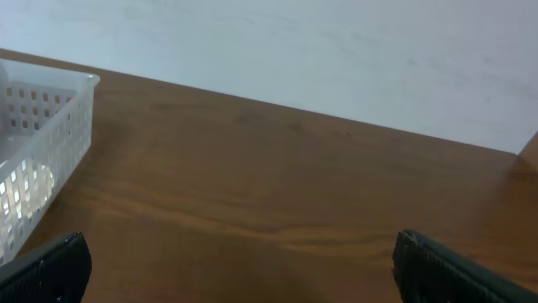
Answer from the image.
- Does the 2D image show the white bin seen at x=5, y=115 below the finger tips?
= no
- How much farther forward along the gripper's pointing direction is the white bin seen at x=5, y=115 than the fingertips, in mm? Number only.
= 280
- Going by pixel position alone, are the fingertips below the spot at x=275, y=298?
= no
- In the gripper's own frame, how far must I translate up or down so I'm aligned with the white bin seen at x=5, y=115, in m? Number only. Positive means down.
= 0.061
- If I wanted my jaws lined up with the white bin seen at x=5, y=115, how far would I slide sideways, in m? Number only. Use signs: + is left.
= 0.271
